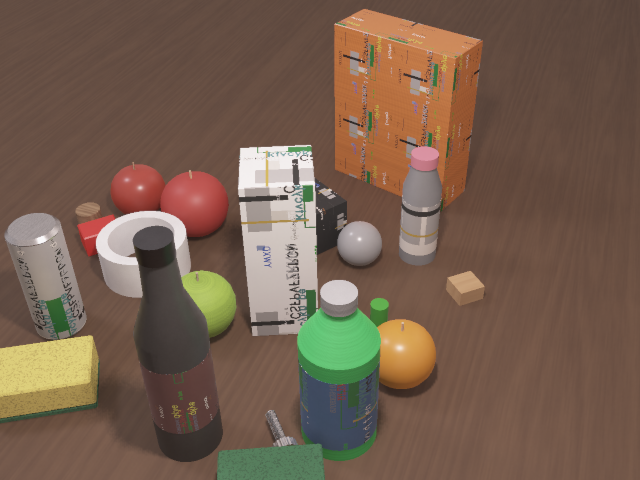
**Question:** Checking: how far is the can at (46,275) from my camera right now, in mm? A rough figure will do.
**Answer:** 743 millimeters

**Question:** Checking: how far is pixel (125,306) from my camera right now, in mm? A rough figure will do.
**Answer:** 840 millimeters

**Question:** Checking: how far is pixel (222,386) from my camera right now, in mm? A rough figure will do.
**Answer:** 746 millimeters

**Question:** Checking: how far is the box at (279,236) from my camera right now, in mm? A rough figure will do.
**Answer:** 721 millimeters

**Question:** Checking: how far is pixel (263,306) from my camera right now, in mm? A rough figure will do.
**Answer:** 774 millimeters

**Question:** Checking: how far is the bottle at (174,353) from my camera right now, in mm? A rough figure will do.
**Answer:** 592 millimeters

